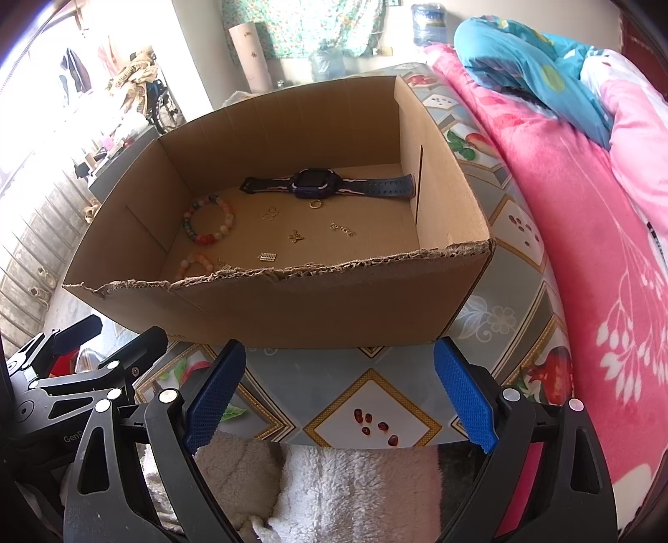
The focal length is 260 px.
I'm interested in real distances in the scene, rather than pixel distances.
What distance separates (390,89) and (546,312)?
238mm

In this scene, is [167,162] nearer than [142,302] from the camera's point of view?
No

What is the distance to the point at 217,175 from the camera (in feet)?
0.945

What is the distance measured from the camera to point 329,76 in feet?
4.999

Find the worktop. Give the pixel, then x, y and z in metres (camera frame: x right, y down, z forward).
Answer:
(292, 389), at (-0.034, 0.081, 0.167)

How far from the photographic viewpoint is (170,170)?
10.16 inches

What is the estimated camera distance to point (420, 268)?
0.278 ft

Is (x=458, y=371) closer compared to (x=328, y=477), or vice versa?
(x=458, y=371)

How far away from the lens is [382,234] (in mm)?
224

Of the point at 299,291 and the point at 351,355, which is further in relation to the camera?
the point at 351,355

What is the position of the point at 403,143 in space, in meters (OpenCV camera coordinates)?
(0.063, -0.130, 0.227)

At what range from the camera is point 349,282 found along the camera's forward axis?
0.092 meters

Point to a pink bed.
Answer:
[585, 251]

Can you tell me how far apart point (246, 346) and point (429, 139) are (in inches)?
7.57

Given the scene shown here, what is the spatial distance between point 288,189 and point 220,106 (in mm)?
1816

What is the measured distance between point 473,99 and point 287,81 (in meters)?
1.971

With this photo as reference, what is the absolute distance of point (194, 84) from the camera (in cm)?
119.0

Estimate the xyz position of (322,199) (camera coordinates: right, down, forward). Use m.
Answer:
(-0.019, -0.078, 0.258)

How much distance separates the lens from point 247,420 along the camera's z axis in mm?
159
